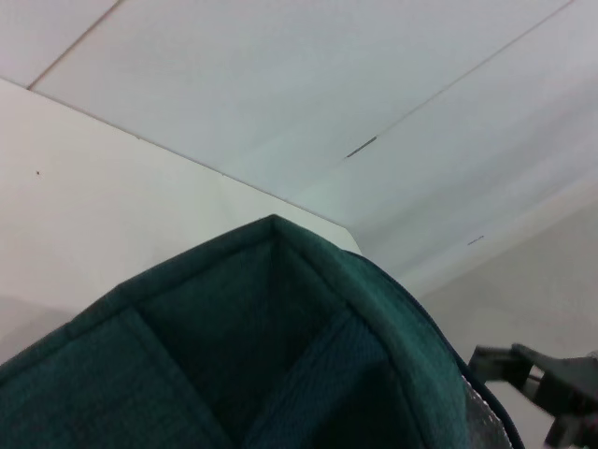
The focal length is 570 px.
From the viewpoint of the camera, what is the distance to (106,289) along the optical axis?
0.379 metres

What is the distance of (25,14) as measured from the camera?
0.371 metres

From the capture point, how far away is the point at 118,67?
44.0 cm

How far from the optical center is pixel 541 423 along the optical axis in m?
1.567

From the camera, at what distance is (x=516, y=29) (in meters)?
0.604

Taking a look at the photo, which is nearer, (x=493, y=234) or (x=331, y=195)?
(x=331, y=195)

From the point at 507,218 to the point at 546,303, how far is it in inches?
16.93

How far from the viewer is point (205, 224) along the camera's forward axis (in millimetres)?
544

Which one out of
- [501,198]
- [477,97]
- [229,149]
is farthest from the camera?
[501,198]

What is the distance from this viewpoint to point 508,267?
161.2 centimetres

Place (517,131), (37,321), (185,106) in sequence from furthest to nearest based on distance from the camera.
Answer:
(517,131), (185,106), (37,321)

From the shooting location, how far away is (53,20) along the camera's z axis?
0.382 m

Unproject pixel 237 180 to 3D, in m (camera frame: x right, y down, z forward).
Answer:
(-0.064, -0.054, 0.657)

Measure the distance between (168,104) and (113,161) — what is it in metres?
0.071

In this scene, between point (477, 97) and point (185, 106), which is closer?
point (185, 106)

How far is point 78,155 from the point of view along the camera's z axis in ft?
1.428

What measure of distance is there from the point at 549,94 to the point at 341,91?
14.30 inches

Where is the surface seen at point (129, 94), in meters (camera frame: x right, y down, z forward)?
(-0.134, -0.109, 0.469)

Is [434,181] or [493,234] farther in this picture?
[493,234]

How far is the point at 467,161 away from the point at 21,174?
67.5 centimetres

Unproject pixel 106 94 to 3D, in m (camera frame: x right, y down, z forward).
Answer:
(-0.149, -0.106, 0.459)

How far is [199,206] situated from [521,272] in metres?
1.283

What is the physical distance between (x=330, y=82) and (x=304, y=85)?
29 millimetres
